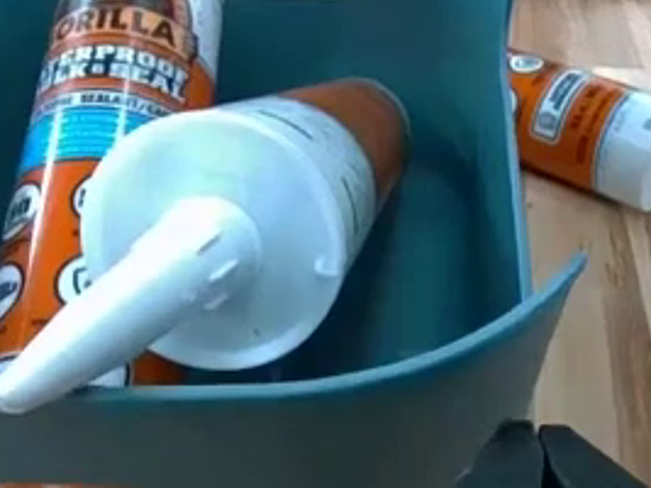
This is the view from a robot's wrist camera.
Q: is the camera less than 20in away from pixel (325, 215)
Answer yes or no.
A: yes
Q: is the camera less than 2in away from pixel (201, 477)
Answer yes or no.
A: no
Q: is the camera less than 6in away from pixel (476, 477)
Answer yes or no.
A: yes
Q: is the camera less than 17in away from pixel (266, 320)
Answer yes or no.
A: yes
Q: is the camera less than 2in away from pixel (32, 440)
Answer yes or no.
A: no
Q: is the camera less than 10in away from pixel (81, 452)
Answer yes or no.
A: yes
